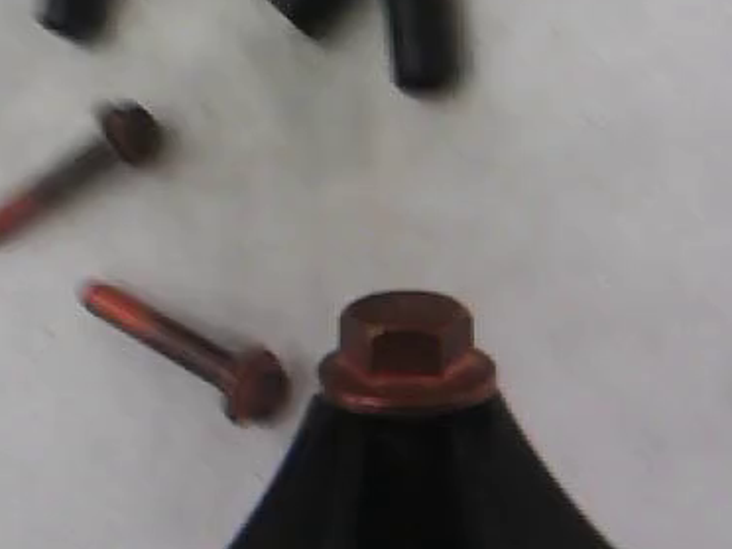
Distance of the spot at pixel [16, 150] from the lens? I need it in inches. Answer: The spot at pixel [16, 150] lies at roughly 12.8 in from the camera.
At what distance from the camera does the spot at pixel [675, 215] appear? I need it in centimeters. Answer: The camera sees the spot at pixel [675, 215] at a depth of 24.3 cm.
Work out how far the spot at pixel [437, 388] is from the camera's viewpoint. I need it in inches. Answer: The distance from the camera to the spot at pixel [437, 388] is 4.1 in.
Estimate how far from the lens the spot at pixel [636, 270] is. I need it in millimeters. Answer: The distance between the lens and the spot at pixel [636, 270] is 245 mm.
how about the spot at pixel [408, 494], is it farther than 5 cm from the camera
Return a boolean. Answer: true
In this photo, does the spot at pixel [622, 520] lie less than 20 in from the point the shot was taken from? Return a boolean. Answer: true
